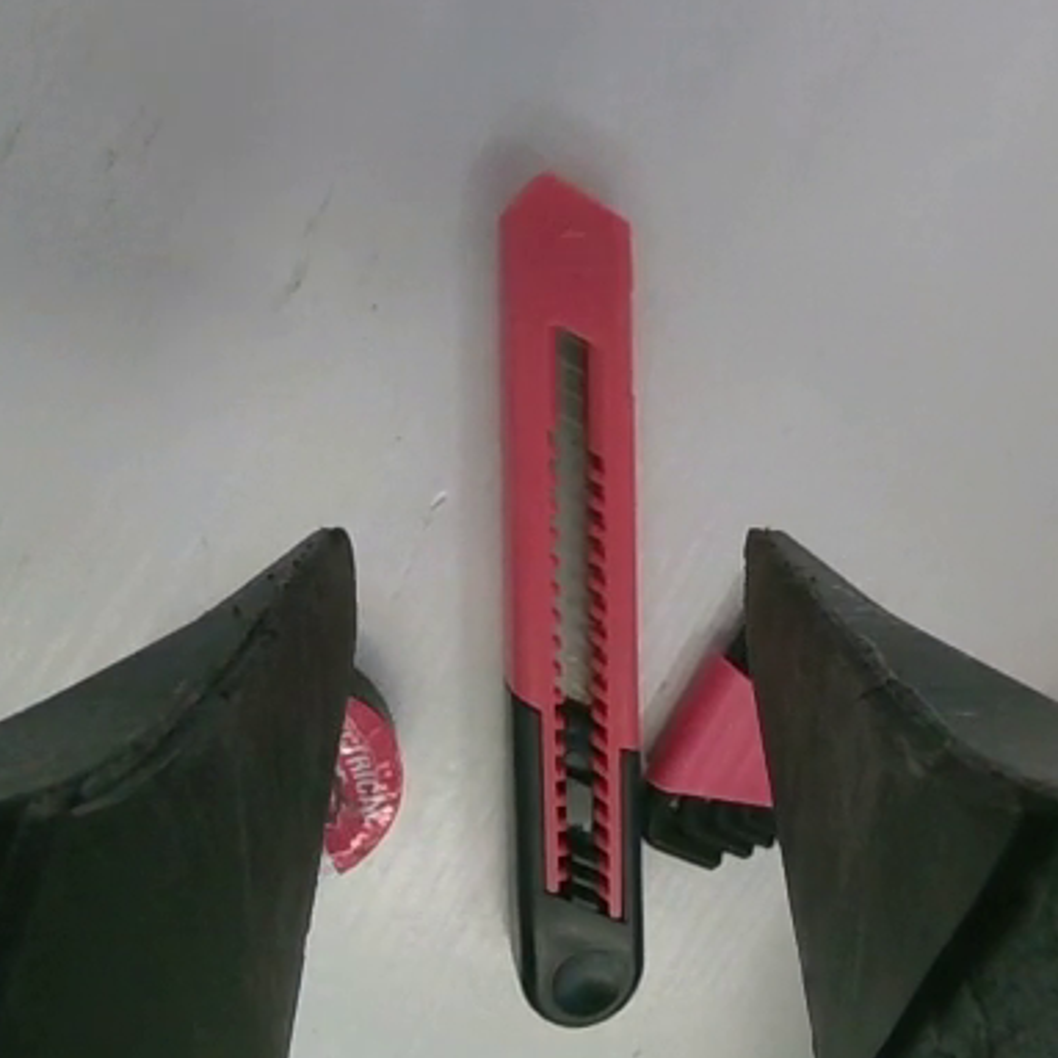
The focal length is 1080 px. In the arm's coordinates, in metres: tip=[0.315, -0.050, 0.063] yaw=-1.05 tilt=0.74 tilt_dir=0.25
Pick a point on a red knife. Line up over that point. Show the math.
Red knife: at (567, 454)
Where the gripper would land: (494, 492)
Error right in the picture ≈ 0.013 m
Error up in the picture ≈ 0.006 m
Picture right, in the arm's axes = (cos(yaw), sin(yaw)) = (cos(-1.05), sin(-1.05)) = (0.498, -0.867)
Picture up, in the arm's axes = (-sin(yaw), cos(yaw)) = (0.867, 0.498)
Move = error right × picture right + error up × picture up = 0.013 × (0.498, -0.867) + 0.006 × (0.867, 0.498) = (0.012, -0.008) m
Goal = tip + move = (0.315, -0.050) + (0.012, -0.008) = (0.327, -0.058) m
Length of the move = √(0.012² + (-0.008)²) = 0.014 m
Lined up before moving (within 0.02 m)? 0.014 < 0.02, so yes
